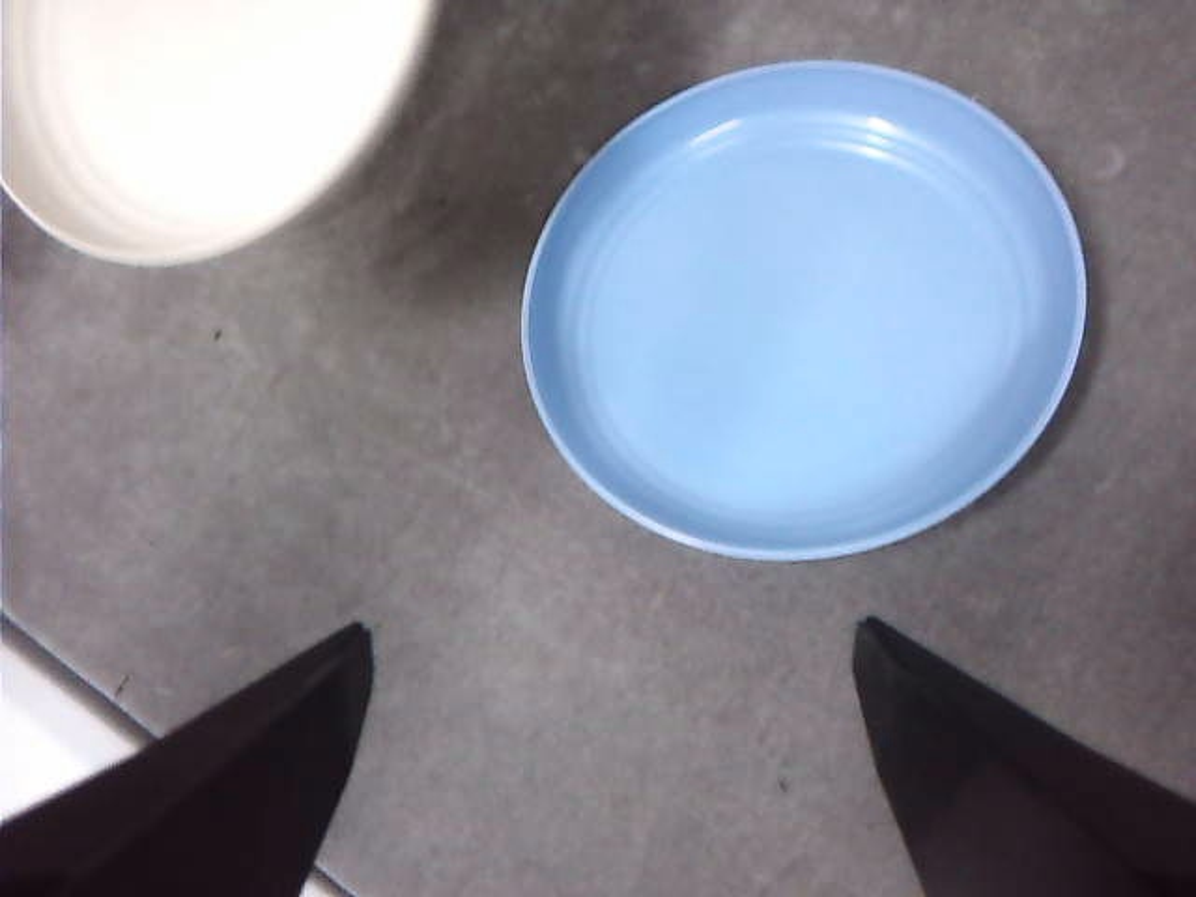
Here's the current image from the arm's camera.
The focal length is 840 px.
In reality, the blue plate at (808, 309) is 0.20 m wide.
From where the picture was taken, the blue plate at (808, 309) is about 0.32 m away.
